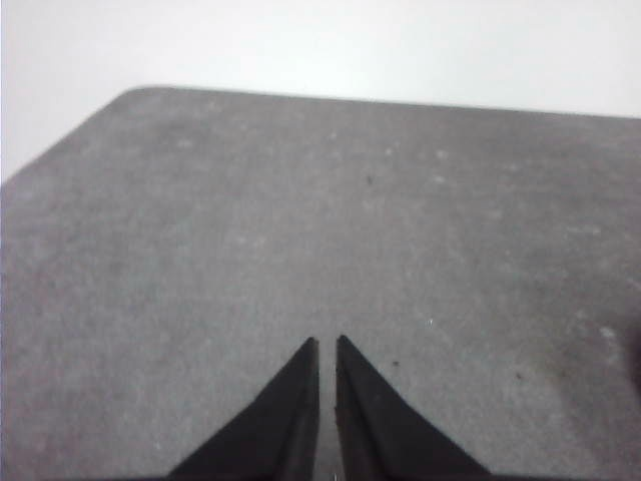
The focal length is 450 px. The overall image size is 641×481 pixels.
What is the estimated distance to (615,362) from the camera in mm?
287

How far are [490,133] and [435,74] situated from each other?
14.2 cm

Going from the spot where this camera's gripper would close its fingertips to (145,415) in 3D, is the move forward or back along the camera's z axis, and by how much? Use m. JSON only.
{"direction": "forward", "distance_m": 0.114}

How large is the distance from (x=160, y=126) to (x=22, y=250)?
0.893ft

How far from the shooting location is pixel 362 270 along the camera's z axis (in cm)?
34.9

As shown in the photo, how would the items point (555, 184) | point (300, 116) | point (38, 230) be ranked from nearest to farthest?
point (38, 230)
point (555, 184)
point (300, 116)

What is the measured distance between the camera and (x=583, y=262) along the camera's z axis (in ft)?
1.238

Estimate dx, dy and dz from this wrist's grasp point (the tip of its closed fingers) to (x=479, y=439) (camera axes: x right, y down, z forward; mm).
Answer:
(77, 73, 113)

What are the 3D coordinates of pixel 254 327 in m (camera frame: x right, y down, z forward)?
(-0.047, 0.056, 0.293)

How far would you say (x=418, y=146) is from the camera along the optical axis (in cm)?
56.8

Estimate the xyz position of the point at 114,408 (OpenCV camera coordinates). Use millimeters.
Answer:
(-112, 88, 240)

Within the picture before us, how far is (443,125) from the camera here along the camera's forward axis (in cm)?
63.9

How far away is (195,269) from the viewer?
340 millimetres

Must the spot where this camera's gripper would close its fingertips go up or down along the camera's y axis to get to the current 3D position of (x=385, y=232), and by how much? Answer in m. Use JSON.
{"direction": "up", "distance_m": 0.037}

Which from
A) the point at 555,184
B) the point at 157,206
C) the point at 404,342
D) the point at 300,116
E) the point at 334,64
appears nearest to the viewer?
the point at 404,342

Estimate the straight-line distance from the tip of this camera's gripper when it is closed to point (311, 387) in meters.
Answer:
0.023

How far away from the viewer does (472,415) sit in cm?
24.8

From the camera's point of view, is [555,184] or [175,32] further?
[175,32]

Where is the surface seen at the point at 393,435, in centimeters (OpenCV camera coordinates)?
(1.1, 3.2, 7.6)

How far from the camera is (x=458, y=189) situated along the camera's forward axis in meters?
0.475

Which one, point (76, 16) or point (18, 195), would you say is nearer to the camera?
point (18, 195)

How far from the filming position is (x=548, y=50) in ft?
2.215

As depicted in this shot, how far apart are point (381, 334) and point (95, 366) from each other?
17.1 cm

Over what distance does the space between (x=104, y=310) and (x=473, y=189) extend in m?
0.361

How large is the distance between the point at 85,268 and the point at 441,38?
22.50 inches

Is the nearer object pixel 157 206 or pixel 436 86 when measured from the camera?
pixel 157 206

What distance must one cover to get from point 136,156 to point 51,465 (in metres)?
0.353
